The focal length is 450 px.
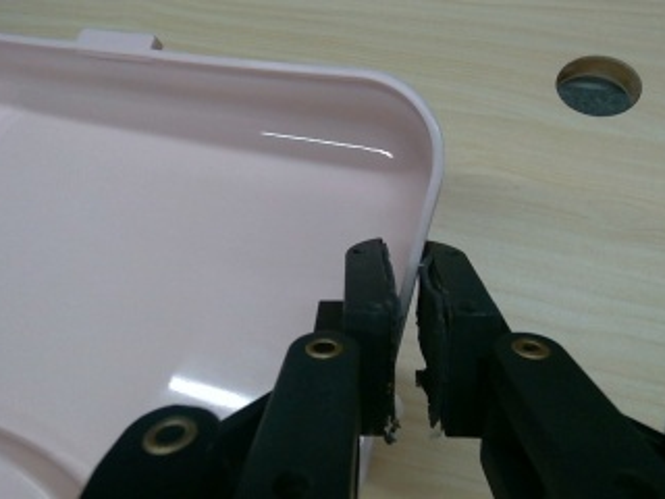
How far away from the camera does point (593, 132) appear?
261 millimetres

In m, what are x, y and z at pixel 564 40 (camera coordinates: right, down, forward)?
(0.156, -0.141, 0.292)

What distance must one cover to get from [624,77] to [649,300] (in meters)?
0.15

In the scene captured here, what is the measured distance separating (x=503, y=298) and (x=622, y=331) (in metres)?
0.06

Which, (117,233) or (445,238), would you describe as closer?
(117,233)

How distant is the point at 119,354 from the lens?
17.7 cm

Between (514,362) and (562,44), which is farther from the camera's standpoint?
(562,44)

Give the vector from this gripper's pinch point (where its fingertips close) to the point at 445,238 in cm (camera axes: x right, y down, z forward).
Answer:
(4.8, -1.3, 14.2)

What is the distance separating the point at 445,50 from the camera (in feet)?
1.02

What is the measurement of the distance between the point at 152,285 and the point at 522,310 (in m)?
0.18

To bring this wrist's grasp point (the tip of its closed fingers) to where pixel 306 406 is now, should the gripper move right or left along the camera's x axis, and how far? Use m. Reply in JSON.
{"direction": "left", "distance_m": 0.020}

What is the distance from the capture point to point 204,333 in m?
0.17

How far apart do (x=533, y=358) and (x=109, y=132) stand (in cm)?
20.3

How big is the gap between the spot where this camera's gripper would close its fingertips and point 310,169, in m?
0.08

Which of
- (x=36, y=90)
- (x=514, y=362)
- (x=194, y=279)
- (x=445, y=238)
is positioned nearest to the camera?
(x=514, y=362)

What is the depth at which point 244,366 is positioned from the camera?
0.17m

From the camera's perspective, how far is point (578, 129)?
10.36 inches

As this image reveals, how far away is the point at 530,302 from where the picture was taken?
0.750ft

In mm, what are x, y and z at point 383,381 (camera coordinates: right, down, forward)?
(9, 23, 78)

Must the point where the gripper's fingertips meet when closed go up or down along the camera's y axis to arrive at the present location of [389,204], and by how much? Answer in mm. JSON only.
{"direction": "up", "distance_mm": 23}

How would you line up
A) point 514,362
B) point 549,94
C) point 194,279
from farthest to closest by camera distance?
point 549,94
point 194,279
point 514,362

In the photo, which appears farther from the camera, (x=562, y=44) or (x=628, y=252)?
(x=562, y=44)

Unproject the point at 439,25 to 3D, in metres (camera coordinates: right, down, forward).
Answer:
(0.078, -0.162, 0.321)

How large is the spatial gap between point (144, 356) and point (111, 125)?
0.10 m

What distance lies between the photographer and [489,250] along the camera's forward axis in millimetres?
245

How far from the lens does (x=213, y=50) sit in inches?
14.09

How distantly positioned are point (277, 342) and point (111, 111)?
0.417 ft
